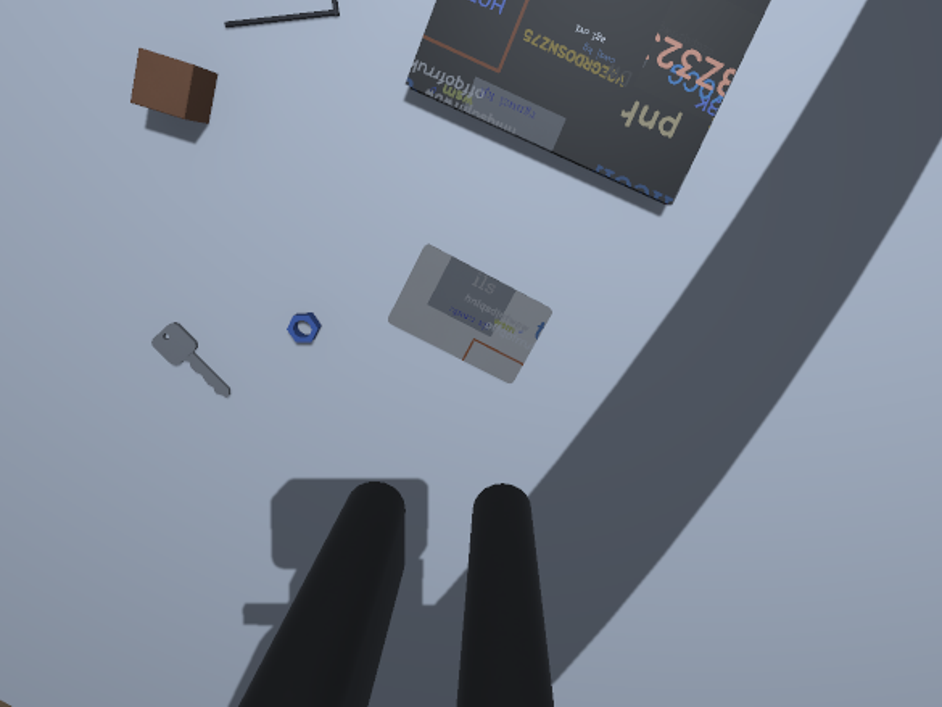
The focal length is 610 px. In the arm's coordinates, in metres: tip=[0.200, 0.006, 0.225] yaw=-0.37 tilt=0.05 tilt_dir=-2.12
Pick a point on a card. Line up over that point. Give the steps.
Card: at (469, 314)
Where the gripper would land: (481, 299)
Offset right in the picture ≈ -0.007 m
Offset up in the picture ≈ -0.009 m
Picture right, in the arm's axes = (cos(yaw), sin(yaw)) = (cos(-0.37), sin(-0.37)) = (0.932, -0.362)
Picture up, in the arm's axes = (-sin(yaw), cos(yaw)) = (0.362, 0.932)
Move = offset right × picture right + offset up × picture up = -0.007 × (0.932, -0.362) + (-0.009) × (0.362, 0.932) = (-0.010, -0.006) m
Goal = tip + move = (0.200, 0.006) + (-0.010, -0.006) = (0.190, 0.000) m
Length of the move = √((-0.010)² + (-0.006)²) = 0.012 m
Already lined up (within 0.02 m)? 0.012 < 0.02, so yes
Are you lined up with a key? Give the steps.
Key: at (185, 351)
Where the gripper would land: (481, 299)
Offset right in the picture ≈ -0.177 m
Offset up in the picture ≈ -0.035 m
Picture right, in the arm's axes = (cos(yaw), sin(yaw)) = (cos(-0.37), sin(-0.37)) = (0.932, -0.362)
Picture up, in the arm's axes = (-sin(yaw), cos(yaw)) = (0.362, 0.932)
Move = offset right × picture right + offset up × picture up = -0.177 × (0.932, -0.362) + (-0.035) × (0.362, 0.932) = (-0.178, 0.031) m
Goal = tip + move = (0.200, 0.006) + (-0.178, 0.031) = (0.022, 0.037) m
Length of the move = √((-0.178)² + 0.031²) = 0.181 m
Lined up (within 0.02 m)? 0.181 ≥ 0.02, so no
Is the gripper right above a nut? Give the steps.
Nut: at (309, 321)
Where the gripper would land: (481, 299)
Offset right in the picture ≈ -0.101 m
Offset up in the picture ≈ -0.013 m
Picture right, in the arm's axes = (cos(yaw), sin(yaw)) = (cos(-0.37), sin(-0.37)) = (0.932, -0.362)
Picture up, in the arm's axes = (-sin(yaw), cos(yaw)) = (0.362, 0.932)
Move = offset right × picture right + offset up × picture up = -0.101 × (0.932, -0.362) + (-0.013) × (0.362, 0.932) = (-0.099, 0.024) m
Goal = tip + move = (0.200, 0.006) + (-0.099, 0.024) = (0.101, 0.030) m
Length of the move = √((-0.099)² + 0.024²) = 0.102 m
Lined up (within 0.02 m)? 0.102 ≥ 0.02, so no
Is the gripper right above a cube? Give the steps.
Cube: at (173, 87)
Where the gripper would land: (481, 299)
Offset right in the picture ≈ -0.158 m
Offset up in the picture ≈ 0.111 m
Picture right, in the arm's axes = (cos(yaw), sin(yaw)) = (cos(-0.37), sin(-0.37)) = (0.932, -0.362)
Picture up, in the arm's axes = (-sin(yaw), cos(yaw)) = (0.362, 0.932)
Move = offset right × picture right + offset up × picture up = -0.158 × (0.932, -0.362) + 0.111 × (0.362, 0.932) = (-0.107, 0.161) m
Goal = tip + move = (0.200, 0.006) + (-0.107, 0.161) = (0.093, 0.167) m
Length of the move = √((-0.107)² + 0.161²) = 0.193 m
Lined up (within 0.02 m)? 0.193 ≥ 0.02, so no
